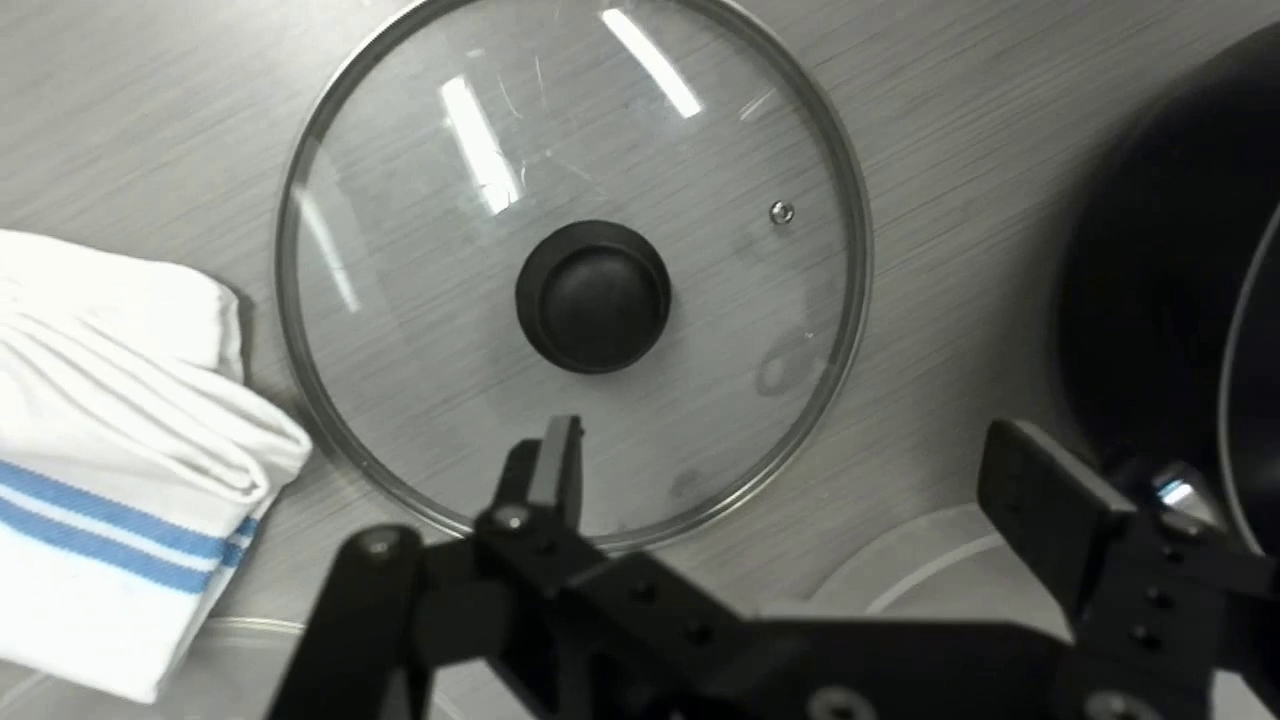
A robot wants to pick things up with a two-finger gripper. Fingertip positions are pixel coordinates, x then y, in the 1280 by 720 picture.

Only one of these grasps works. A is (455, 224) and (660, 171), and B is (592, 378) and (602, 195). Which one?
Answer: B

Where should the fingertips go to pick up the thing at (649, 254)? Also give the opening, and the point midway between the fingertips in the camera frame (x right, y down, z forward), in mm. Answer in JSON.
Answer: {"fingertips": [[492, 320], [685, 256]], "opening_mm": 76, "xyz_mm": [-20, -27, 274]}

